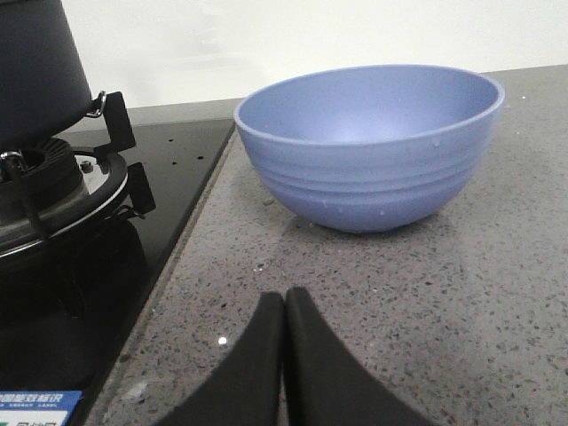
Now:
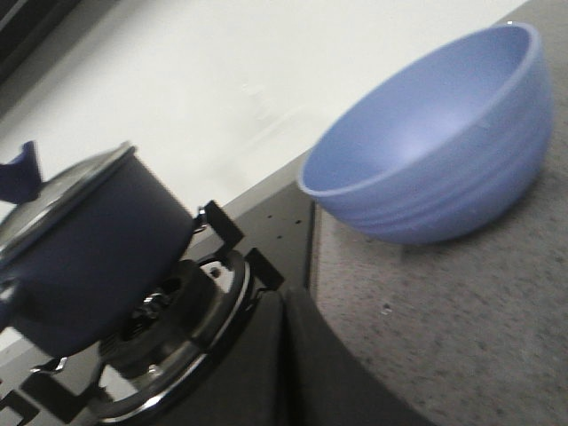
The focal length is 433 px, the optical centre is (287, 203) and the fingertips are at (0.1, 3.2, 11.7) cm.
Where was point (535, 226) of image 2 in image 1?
[418, 250]
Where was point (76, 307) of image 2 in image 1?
out of view
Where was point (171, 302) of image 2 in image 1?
[27, 172]
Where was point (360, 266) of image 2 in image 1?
[248, 222]
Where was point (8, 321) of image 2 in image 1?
out of view
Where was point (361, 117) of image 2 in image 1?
[313, 88]
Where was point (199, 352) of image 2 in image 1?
[37, 237]
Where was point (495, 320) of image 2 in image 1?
[356, 311]
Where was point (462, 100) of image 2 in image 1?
[405, 121]
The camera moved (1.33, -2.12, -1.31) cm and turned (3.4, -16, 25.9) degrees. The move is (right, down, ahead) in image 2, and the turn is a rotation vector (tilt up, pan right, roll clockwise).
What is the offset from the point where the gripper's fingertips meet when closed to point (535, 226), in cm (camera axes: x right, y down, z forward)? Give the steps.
In image 1: (418, 250)
Lens distortion: small
Corrected for the turn = (418, 250) rotated by (-3.4, 16, -25.9) degrees = (578, 183)
Disparity in x = 578 − 535 = 43 px
Pixels from centre = 578 − 287 = 291 px
Depth = (focal length × move right − pixels from centre × move ahead) ÷ disparity = (433 × 1.33 − 291 × (-1.31)) ÷ 43 = (575.89 − (-381.21)) ÷ 43 = 957.1 ÷ 43 = 22.3 cm
Right of the camera ≈ 12.6 cm
Down from the camera ≈ 1.2 cm
From the fingertips = (right, down, depth) − fingertips = (12.6, 1.2, 22.3) − (0.1, 3.2, 11.7) = (12.5, -2.0, 10.6) cm
Is that point where the fingertips would close? no
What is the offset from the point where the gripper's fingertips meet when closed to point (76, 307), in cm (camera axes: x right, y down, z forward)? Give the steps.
In image 1: out of view, so can't triangulate
Depth ≈ 29.3 cm
Right of the camera ≈ -14.1 cm
Down from the camera ≈ 6.9 cm
From the fingertips = (right, down, depth) − fingertips = (-14.1, 6.9, 29.3) − (0.1, 3.2, 11.7) = (-14.2, 3.7, 17.6) cm
Is that point where the fingertips would close? no
